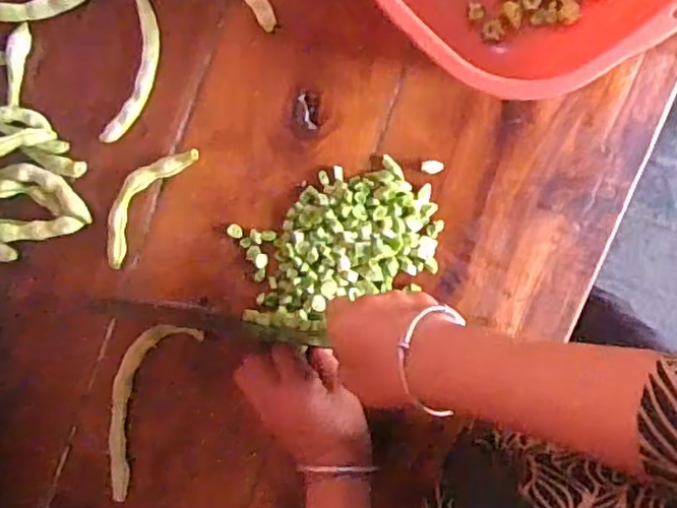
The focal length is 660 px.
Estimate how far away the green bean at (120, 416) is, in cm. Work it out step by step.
Opposite edges: (198, 329), (113, 501)
Real size ≈ 16.4 cm
Size in pixels = √((198 − 113)² + (501 − 329)²) = 192 px
Distance from the camera = focal length × real size / size in pixels = 660 × 16.4 / 192 = 56.4 cm
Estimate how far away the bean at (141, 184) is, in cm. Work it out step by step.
Opposite edges: (194, 148), (109, 266)
Real size ≈ 12.2 cm
Size in pixels = √((194 − 109)² + (266 − 148)²) = 145 px
Distance from the camera = focal length × real size / size in pixels = 660 × 12.2 / 145 = 55.5 cm
